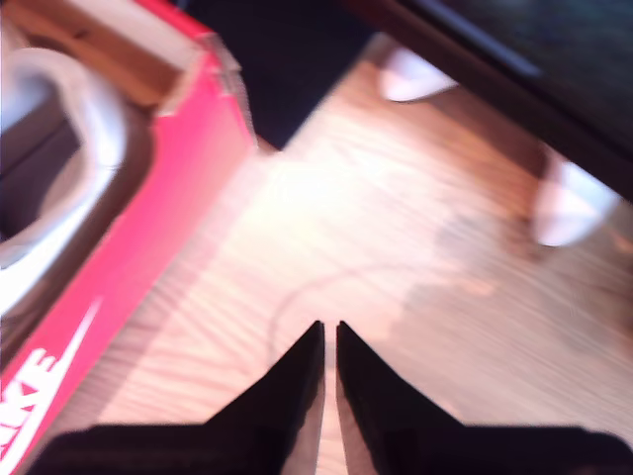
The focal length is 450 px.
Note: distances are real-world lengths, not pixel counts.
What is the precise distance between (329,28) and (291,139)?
0.262 ft

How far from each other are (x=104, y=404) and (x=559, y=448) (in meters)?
0.256

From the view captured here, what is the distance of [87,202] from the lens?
0.620ft

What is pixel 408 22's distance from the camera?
17.1 cm

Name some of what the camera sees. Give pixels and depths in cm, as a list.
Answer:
- white shoe (58, 168): 25.9 cm
- shoebox wall (129, 268): 21.6 cm

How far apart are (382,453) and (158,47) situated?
0.174 m

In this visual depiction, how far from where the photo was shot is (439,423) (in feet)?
0.253

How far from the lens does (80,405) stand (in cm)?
25.0

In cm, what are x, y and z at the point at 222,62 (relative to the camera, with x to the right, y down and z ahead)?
(-4.0, -7.1, 18.2)

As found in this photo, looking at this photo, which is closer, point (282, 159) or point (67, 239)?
point (67, 239)

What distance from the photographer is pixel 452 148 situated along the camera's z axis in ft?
0.960

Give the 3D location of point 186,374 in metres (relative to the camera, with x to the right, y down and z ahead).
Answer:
(-0.077, 0.078, 0.256)

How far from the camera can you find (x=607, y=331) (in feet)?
0.901

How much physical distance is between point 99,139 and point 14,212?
11.2cm

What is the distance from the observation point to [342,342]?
113 millimetres

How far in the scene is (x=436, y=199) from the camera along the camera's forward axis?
0.936 feet

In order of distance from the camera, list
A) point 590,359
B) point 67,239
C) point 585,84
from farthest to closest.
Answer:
1. point 590,359
2. point 67,239
3. point 585,84

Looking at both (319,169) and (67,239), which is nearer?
(67,239)
